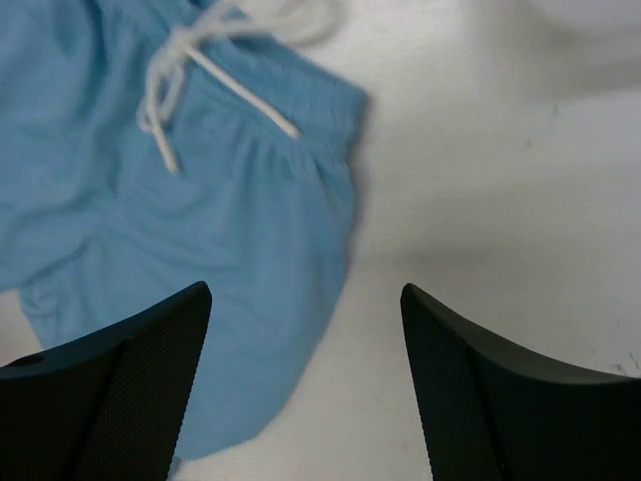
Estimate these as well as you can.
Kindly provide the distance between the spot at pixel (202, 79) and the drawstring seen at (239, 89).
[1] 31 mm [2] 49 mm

[1]

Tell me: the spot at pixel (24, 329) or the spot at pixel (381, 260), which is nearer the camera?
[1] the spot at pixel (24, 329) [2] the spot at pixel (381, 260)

[2]

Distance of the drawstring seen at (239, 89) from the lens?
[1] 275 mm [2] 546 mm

[1]

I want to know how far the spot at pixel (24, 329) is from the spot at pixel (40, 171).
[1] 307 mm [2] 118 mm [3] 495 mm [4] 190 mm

[4]

